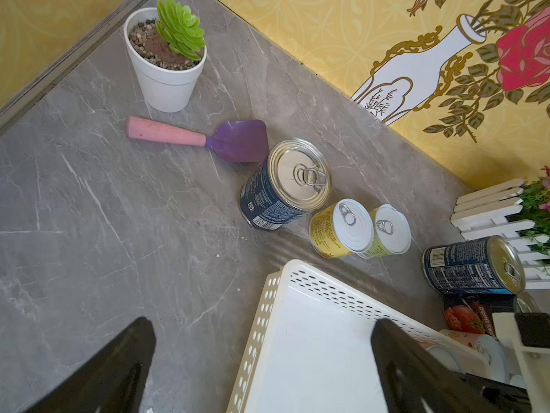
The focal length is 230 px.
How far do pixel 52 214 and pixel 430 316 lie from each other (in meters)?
0.598

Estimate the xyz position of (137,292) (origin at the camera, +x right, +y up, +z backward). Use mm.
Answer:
(-157, -92, -254)

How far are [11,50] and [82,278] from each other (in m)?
0.279

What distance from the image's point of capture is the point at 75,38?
1.098 ft

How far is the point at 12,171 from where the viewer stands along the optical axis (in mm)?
231

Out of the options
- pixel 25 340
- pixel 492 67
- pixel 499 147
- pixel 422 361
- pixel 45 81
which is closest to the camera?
pixel 422 361

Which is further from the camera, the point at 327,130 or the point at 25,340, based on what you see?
the point at 327,130

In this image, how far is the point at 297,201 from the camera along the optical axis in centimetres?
26.0

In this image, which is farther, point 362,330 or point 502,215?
point 502,215

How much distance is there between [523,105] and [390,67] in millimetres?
266

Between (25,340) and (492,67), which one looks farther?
(492,67)

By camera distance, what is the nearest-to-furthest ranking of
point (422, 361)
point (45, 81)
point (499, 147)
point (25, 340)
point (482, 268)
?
point (422, 361), point (25, 340), point (45, 81), point (482, 268), point (499, 147)

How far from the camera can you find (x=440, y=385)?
6.6 centimetres

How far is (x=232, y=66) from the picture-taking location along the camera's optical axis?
0.413 meters

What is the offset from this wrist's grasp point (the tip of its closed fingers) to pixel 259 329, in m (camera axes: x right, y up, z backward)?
(-0.012, -0.086, -0.176)

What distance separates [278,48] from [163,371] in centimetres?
55.2

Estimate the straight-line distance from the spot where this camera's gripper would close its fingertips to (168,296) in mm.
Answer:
215

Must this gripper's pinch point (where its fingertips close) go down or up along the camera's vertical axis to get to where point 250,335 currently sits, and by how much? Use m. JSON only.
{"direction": "down", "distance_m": 0.104}

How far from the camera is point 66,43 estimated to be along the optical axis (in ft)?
1.063

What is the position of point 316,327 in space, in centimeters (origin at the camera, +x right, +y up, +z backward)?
(5.8, -16.1, -33.7)

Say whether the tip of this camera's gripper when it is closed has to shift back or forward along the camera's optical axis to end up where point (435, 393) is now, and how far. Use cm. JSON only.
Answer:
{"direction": "back", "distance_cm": 2.9}

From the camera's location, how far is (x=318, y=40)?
48.4 centimetres

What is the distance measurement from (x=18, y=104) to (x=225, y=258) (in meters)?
0.344

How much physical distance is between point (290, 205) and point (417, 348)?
0.597 feet

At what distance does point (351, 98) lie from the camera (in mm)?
567

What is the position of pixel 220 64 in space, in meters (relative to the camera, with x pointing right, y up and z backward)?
(-0.099, 0.240, -0.402)

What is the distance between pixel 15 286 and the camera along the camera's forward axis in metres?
0.210
